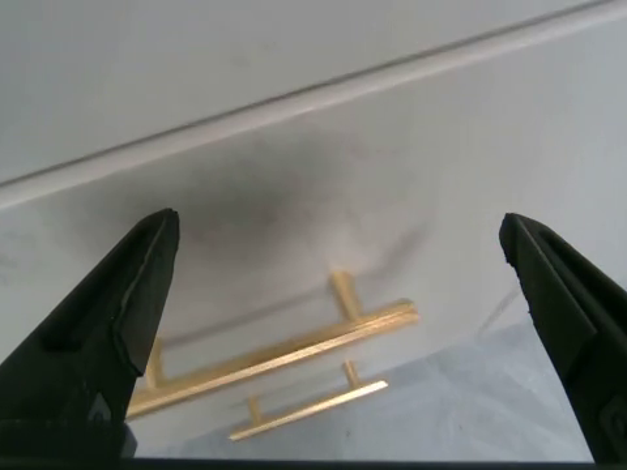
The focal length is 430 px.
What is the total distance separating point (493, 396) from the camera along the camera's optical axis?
1.938ft

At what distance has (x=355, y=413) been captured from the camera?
60.7cm

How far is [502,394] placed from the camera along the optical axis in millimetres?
590

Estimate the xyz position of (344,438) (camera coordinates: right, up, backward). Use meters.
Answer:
(0.042, -0.284, -0.595)

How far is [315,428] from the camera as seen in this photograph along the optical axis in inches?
23.85

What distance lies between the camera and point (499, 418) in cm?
57.6

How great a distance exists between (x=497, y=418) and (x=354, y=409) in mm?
192

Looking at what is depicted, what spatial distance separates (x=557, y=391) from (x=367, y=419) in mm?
260

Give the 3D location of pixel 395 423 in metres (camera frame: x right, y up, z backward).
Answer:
(0.113, -0.263, -0.593)

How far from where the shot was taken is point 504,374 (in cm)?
60.3

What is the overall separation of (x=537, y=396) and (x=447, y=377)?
12.0cm

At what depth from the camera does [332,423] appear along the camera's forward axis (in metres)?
0.606

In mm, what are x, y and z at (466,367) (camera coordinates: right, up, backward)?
(220, -191, -615)

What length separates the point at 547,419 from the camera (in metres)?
0.568

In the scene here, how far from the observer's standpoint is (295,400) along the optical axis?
44.1cm
